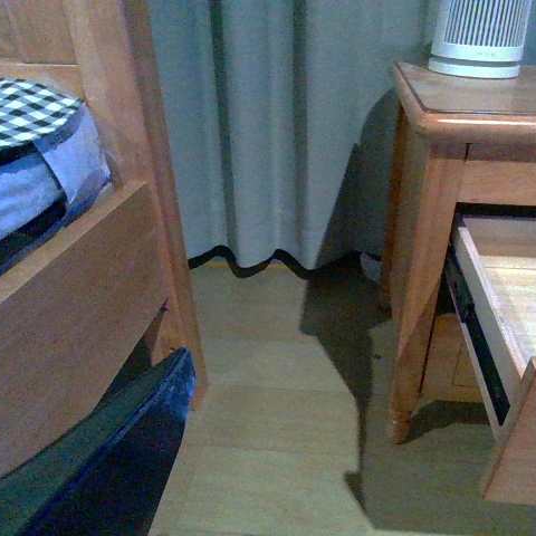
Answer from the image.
Input: How far must I push the gripper forward so the fingertips line up with the checked cloth at (18,112)?
Output: Around 297mm to go.
Input: lateral/vertical alignment correction for the checked cloth at (18,112)
Output: Needs 260mm to the left and 5mm up to point at the checked cloth at (18,112).
